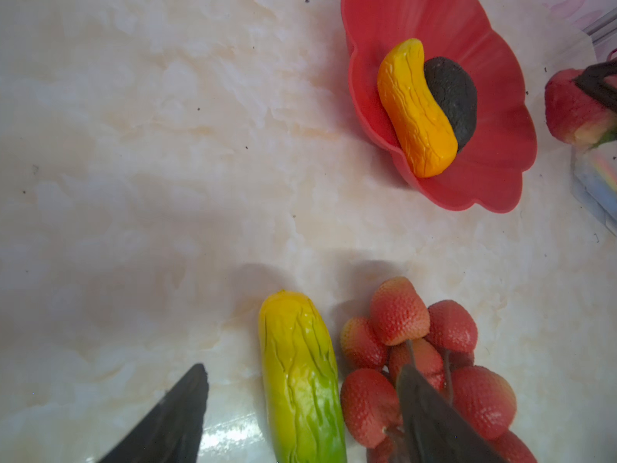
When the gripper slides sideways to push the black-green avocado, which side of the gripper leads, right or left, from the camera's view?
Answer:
right
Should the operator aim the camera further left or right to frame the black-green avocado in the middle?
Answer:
right
